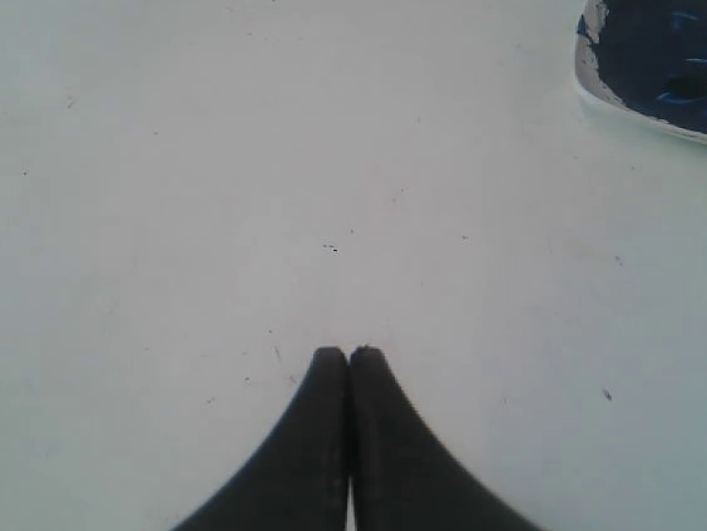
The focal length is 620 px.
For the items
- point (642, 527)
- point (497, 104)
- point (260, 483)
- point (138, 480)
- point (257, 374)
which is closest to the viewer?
point (260, 483)

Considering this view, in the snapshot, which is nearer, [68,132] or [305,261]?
[305,261]

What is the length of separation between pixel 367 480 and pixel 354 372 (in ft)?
0.101

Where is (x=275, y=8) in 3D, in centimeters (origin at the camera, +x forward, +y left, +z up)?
(53.6, 6.9, 22.8)

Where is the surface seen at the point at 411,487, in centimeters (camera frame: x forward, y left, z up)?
(7.4, -0.7, -2.6)

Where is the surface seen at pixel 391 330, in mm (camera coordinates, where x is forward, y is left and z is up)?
(295, -18, -31)

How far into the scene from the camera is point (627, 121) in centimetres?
38.6

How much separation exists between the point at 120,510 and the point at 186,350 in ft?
0.242

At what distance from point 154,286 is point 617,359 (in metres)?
0.227

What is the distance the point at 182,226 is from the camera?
0.356 metres

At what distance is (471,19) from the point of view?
49.3 centimetres

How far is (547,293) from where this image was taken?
0.994 feet

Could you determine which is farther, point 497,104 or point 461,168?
point 497,104

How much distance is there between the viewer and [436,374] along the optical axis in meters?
0.278

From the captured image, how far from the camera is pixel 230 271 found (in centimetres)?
32.9

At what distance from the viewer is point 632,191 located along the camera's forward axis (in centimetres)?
34.7

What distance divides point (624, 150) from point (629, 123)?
2.5 cm

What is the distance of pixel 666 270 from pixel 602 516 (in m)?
0.131

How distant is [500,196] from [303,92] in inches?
6.86

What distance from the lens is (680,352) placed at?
27.6cm

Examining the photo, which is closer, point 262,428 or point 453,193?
point 262,428

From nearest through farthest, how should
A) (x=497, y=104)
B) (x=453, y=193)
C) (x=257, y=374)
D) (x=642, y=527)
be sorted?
1. (x=642, y=527)
2. (x=257, y=374)
3. (x=453, y=193)
4. (x=497, y=104)

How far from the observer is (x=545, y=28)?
0.473 meters
